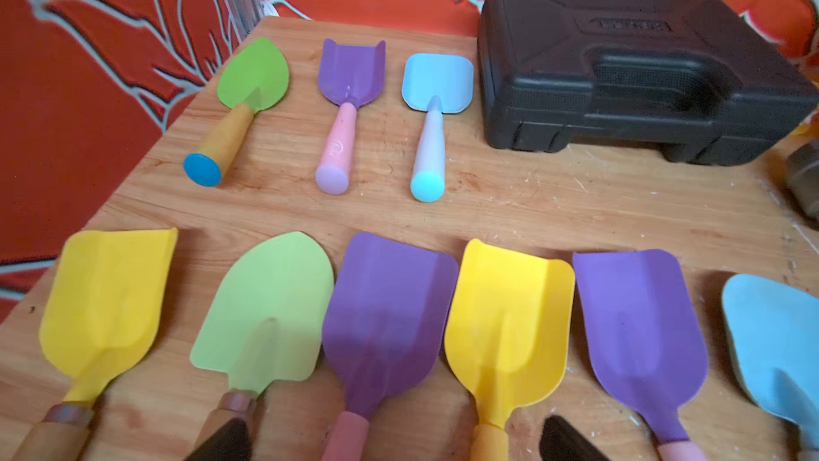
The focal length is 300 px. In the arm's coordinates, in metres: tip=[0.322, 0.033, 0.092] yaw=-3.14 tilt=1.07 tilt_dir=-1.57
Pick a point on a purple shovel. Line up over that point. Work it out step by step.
Purple shovel: pixel (646, 343)
Where the gripper would land: (392, 452)
Error right in the picture ~ 0.149 m
Error up in the picture ~ 0.050 m
Picture right, in the arm's axes = (cos(yaw), sin(yaw)) = (cos(-3.14), sin(-3.14)) = (-1.000, -0.002)
Picture up, in the arm's axes = (-sin(yaw), cos(yaw)) = (0.002, -1.000)
Move = error right * picture right + error up * picture up = 0.149 * (-1.000, -0.002) + 0.050 * (0.002, -1.000) = (-0.149, -0.050) m
Goal = tip + move = (0.322, 0.033) + (-0.149, -0.050) = (0.173, -0.017) m
Distance to move = sqrt((-0.149)**2 + (-0.050)**2) = 0.157 m
Lined up already (within 0.02 m)? 0.157 >= 0.02, so no
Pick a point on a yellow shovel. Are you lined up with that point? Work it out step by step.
Yellow shovel: pixel (101, 317)
Where the gripper would land: (392, 452)
Error right in the picture ~ -0.180 m
Error up in the picture ~ 0.066 m
Picture right, in the arm's axes = (cos(yaw), sin(yaw)) = (cos(-3.14), sin(-3.14)) = (-1.000, -0.002)
Picture up, in the arm's axes = (-sin(yaw), cos(yaw)) = (0.002, -1.000)
Move = error right * picture right + error up * picture up = -0.180 * (-1.000, -0.002) + 0.066 * (0.002, -1.000) = (0.180, -0.066) m
Goal = tip + move = (0.322, 0.033) + (0.180, -0.066) = (0.502, -0.033) m
Distance to move = sqrt(0.180**2 + (-0.066)**2) = 0.192 m
Lined up (within 0.02 m)? 0.192 >= 0.02, so no
